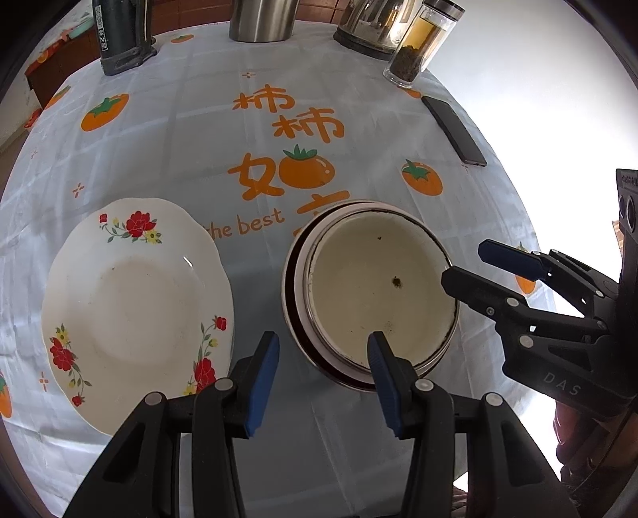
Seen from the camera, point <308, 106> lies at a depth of 0.26 m.
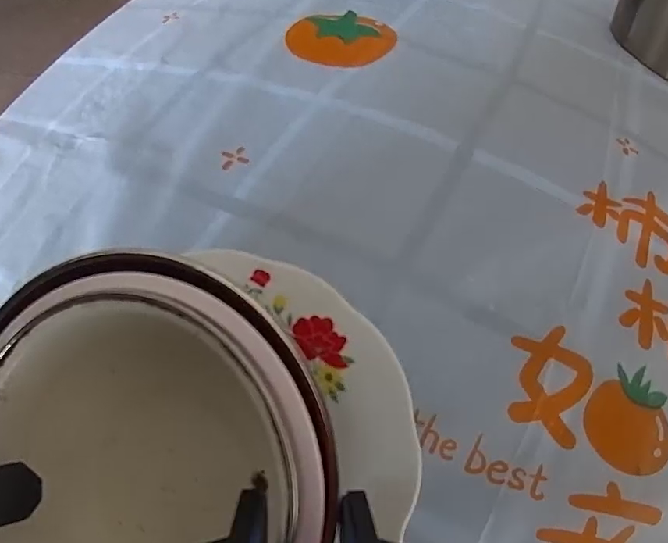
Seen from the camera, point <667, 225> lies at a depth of 0.27 m.
